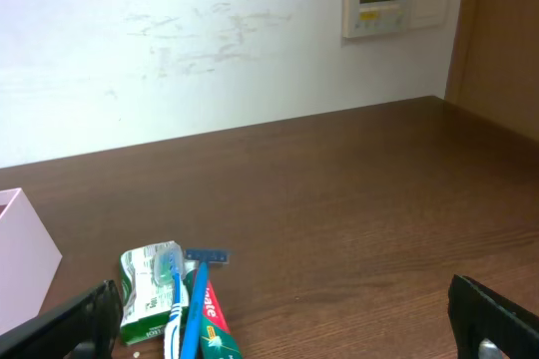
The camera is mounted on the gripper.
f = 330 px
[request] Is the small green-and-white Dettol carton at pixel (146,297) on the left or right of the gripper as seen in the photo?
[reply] Left.
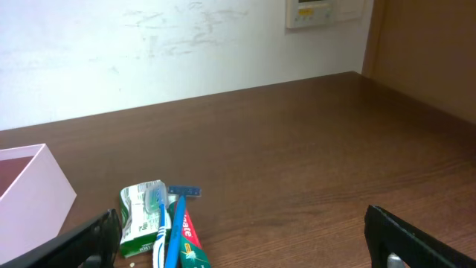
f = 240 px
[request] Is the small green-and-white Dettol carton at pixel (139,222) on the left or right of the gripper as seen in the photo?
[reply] Left.
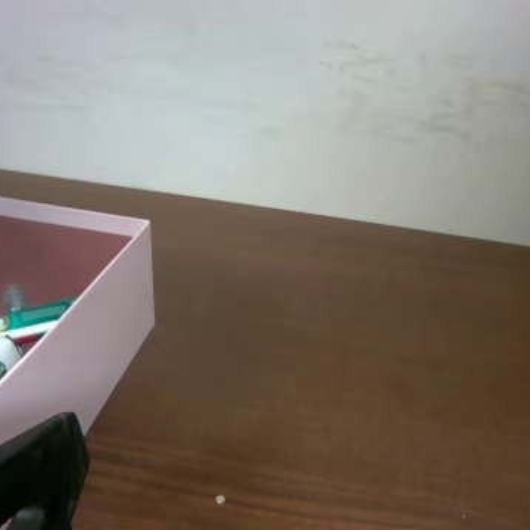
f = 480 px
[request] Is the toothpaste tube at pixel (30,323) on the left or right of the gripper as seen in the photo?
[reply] Left.
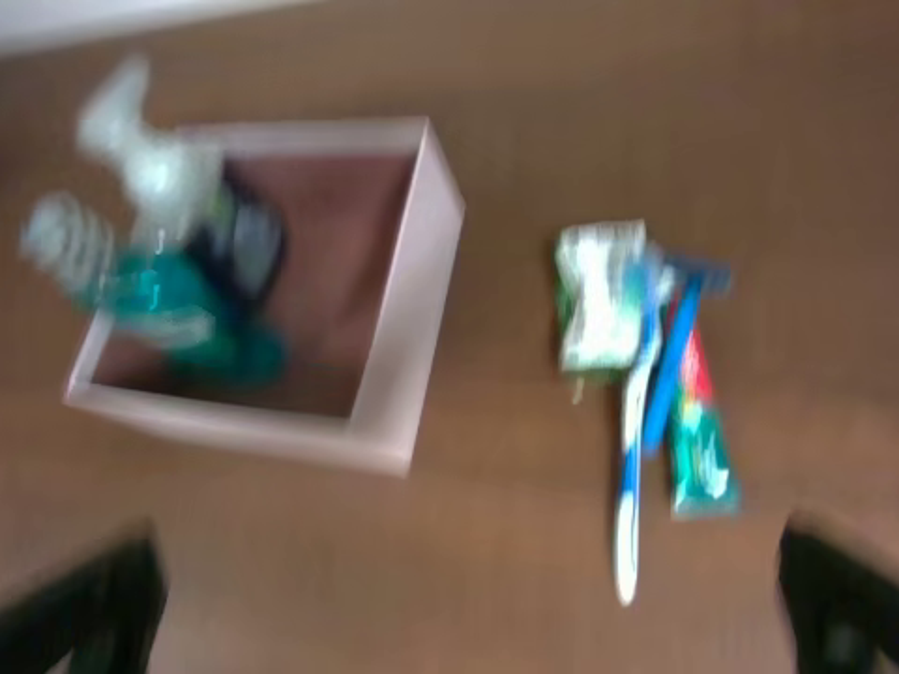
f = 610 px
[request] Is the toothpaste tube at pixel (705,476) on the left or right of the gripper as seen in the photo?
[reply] Right.
